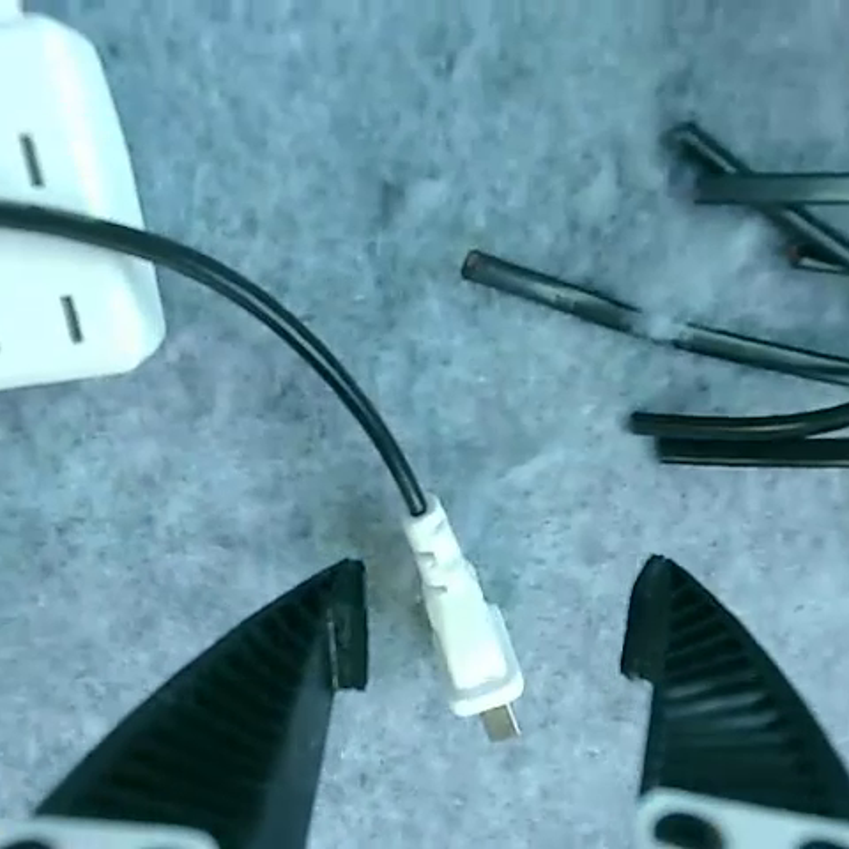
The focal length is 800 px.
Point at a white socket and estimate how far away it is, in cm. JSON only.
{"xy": [13, 190], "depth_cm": 10.9}
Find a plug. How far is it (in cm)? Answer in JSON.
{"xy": [458, 634], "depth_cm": 14.1}
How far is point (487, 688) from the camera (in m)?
0.142
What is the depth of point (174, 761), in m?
0.085
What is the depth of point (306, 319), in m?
0.138
